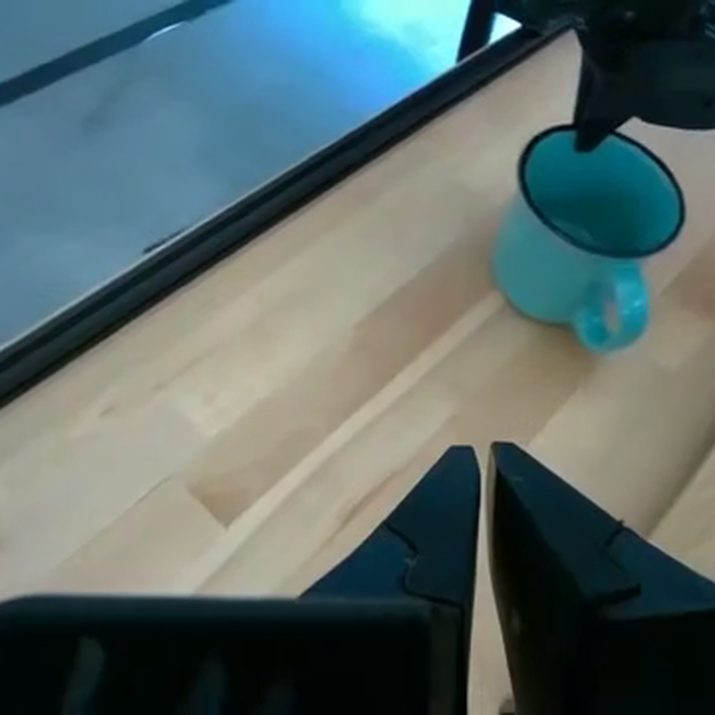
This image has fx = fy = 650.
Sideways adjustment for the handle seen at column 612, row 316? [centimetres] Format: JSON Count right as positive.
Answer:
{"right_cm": 10.5}
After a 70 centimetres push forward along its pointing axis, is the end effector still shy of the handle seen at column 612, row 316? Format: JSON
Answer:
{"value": false}
